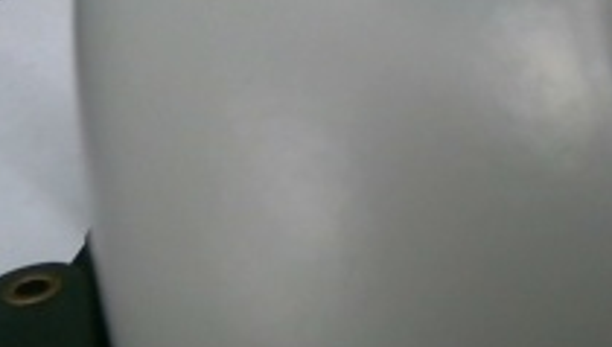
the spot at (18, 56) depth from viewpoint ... 45 centimetres
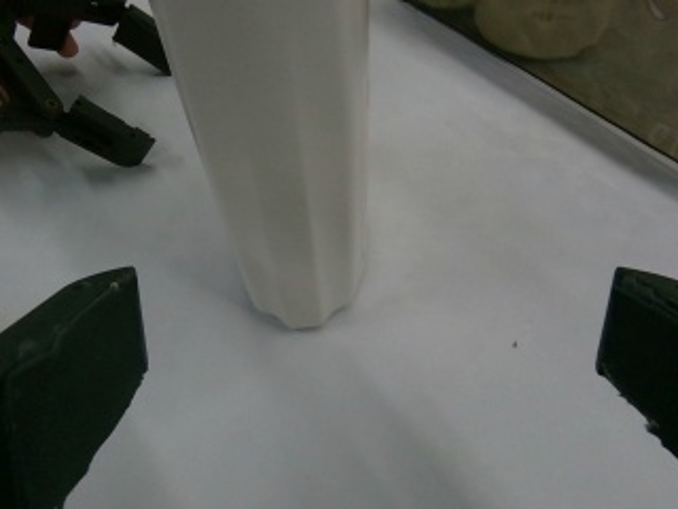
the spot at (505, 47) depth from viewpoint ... 28 centimetres
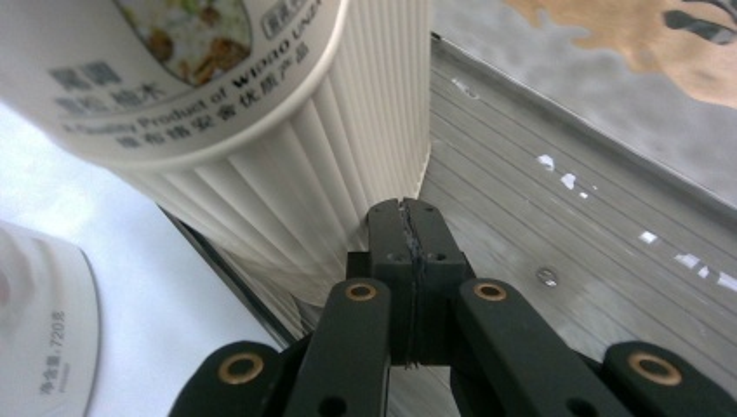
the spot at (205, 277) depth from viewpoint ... 17 centimetres
